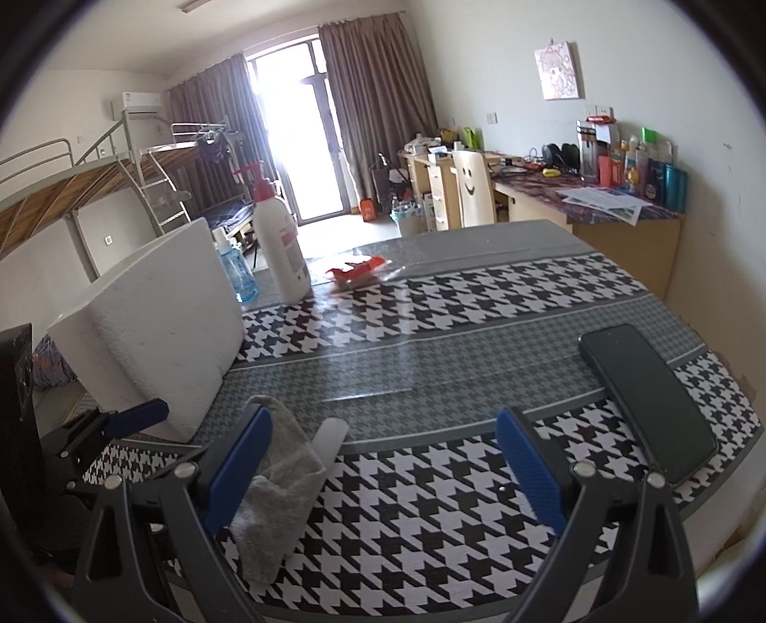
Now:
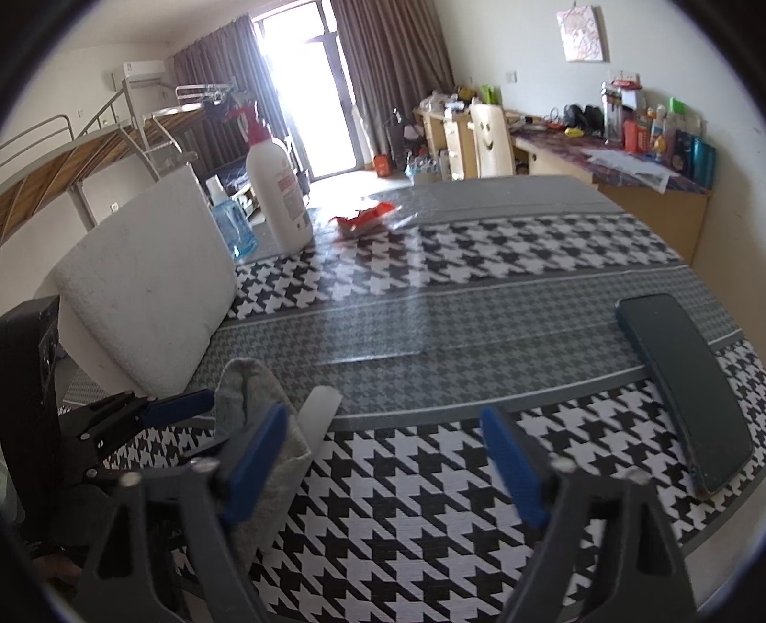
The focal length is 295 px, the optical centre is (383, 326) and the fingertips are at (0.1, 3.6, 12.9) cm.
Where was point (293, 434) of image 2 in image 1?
[310, 455]
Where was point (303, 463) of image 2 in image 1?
[320, 478]
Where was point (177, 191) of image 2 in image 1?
[194, 243]
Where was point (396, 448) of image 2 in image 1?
[395, 465]
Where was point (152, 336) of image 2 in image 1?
[175, 373]
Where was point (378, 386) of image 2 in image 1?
[378, 417]
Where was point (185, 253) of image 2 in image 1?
[202, 301]
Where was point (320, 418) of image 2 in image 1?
[331, 444]
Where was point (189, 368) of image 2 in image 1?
[205, 404]
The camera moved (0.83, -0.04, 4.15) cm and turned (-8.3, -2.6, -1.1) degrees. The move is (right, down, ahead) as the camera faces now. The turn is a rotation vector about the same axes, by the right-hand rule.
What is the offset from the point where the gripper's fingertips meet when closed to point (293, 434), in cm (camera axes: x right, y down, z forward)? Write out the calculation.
Same point in image 1: (310, 455)
Lens distortion: small
Corrected for the turn = (310, 455) rotated by (8.3, 2.6, 1.1) degrees = (325, 405)
Parallax in x = 325 - 293 = 32 px
Pixels from centre = 325 - 383 = -58 px
Depth = (focal length × move right - pixels from centre × move ahead) / parallax = (295 × 0.83 - (-58) × 4.15) / 32 = (244.85 - (-240.7)) / 32 = 485.55 / 32 = 15.2 cm
Right of the camera ≈ -5.0 cm
Down from the camera ≈ 6.0 cm
Offset = (right, down, depth) - fingertips = (-5.0, 6.0, 15.2) - (0.1, 3.6, 12.9) = (-5.1, 2.4, 2.3) cm
Between the fingers? no
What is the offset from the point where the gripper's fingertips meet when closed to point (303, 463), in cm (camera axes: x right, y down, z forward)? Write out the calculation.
Same point in image 1: (320, 478)
Lens distortion: too large to triangulate
Estimated depth ≈ 13.6 cm
Right of the camera ≈ -4.1 cm
Down from the camera ≈ 7.0 cm
Offset = (right, down, depth) - fingertips = (-4.1, 7.0, 13.6) - (0.1, 3.6, 12.9) = (-4.2, 3.4, 0.7) cm
Between the fingers? no
